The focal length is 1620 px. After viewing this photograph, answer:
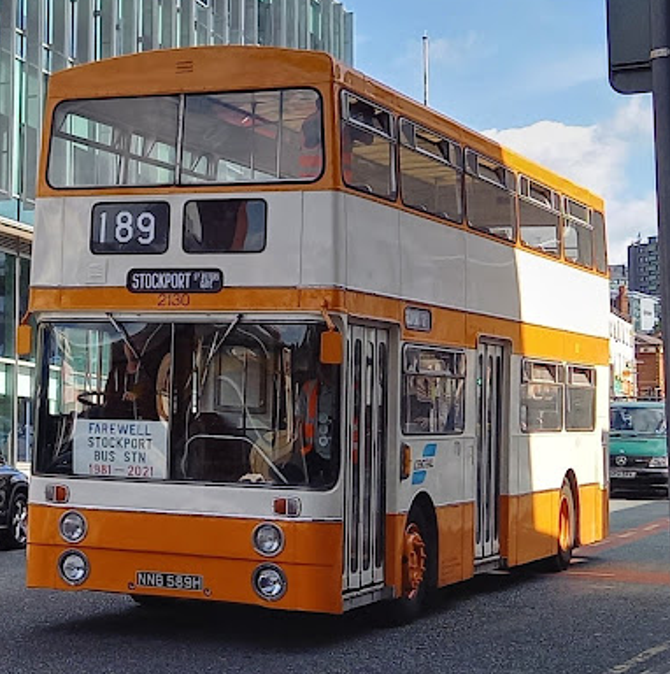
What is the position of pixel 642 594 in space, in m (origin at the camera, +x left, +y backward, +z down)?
(-2.91, -15.52, 2.43)

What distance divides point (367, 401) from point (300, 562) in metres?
1.51

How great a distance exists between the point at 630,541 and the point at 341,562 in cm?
1145

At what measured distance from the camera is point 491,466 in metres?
15.2

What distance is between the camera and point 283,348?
11.5 metres

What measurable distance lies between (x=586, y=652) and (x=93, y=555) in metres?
3.63

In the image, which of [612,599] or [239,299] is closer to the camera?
[239,299]

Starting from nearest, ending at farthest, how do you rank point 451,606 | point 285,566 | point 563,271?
point 285,566
point 451,606
point 563,271

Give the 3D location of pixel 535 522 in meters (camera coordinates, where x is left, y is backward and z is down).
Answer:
(-2.02, -16.44, 1.86)

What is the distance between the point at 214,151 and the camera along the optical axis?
11707 mm

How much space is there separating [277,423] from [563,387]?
21.5ft

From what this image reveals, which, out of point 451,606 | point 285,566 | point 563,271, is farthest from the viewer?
point 563,271

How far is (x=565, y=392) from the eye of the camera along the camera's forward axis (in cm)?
1742

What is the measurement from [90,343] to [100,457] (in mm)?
847

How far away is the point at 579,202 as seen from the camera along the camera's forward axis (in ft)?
59.4

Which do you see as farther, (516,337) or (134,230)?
(516,337)

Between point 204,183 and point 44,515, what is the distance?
2730mm

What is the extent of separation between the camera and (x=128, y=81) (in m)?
12.2

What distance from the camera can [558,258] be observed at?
17.1 m

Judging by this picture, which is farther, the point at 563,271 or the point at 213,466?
the point at 563,271

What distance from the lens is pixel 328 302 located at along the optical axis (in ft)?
37.5

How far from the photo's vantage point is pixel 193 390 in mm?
11636

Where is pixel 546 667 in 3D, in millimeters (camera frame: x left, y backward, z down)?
(-1412, -10960, 2210)
